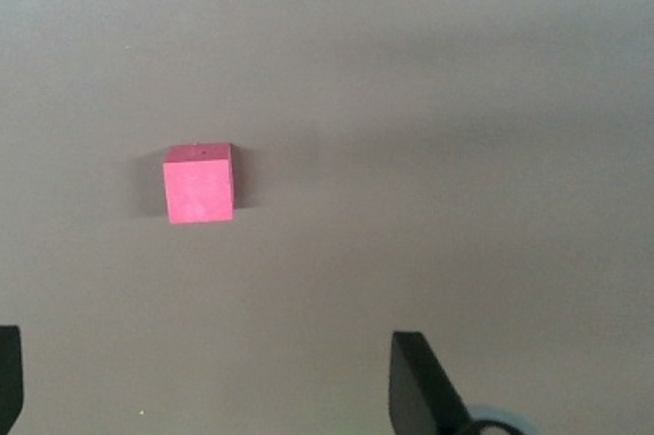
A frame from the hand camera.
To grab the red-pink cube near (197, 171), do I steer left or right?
From what I can see, left.
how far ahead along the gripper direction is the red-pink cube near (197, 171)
40.8 cm along the approach axis.
